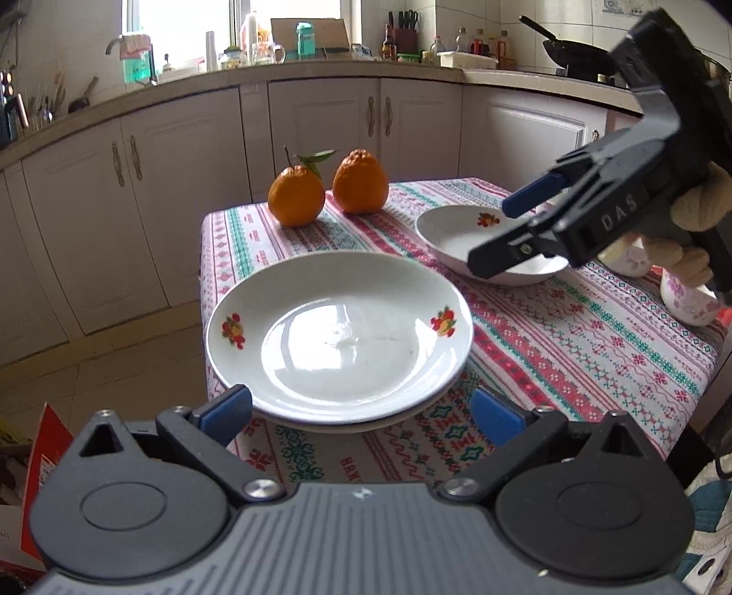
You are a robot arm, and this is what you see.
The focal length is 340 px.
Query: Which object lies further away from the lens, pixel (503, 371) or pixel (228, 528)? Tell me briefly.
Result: That's pixel (503, 371).
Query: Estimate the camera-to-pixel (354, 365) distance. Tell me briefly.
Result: The depth is 22.9 cm.
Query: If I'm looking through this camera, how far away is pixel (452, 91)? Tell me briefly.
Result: Estimated at 109.1 cm.
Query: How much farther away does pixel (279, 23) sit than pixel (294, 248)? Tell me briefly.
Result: Around 64.4 cm deeper.
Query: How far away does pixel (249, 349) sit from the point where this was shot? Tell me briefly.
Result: It's 23.0 cm away.
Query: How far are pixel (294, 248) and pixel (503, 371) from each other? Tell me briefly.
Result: 27.1 cm or so.
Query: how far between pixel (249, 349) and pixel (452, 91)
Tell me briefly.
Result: 129.2 cm
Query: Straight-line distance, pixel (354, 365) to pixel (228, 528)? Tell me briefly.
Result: Around 18.2 cm.
